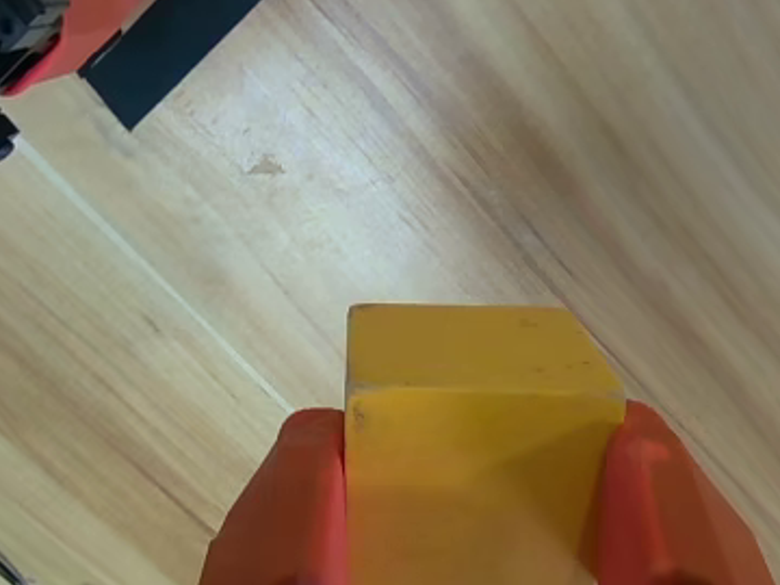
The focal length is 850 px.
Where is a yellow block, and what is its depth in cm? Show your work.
Pixel: (484, 408)
Endpoints: (345, 455), (598, 460)
Apparent span = √((598 − 345)² + (460 − 455)²) = 253 px
Real span ≈ 3.9 cm
Depth = focal length × real span ÷ apparent span = 850 × 3.9 ÷ 253 = 13.1 cm
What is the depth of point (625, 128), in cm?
25.0
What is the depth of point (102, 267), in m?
0.28
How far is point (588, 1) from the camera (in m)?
0.24
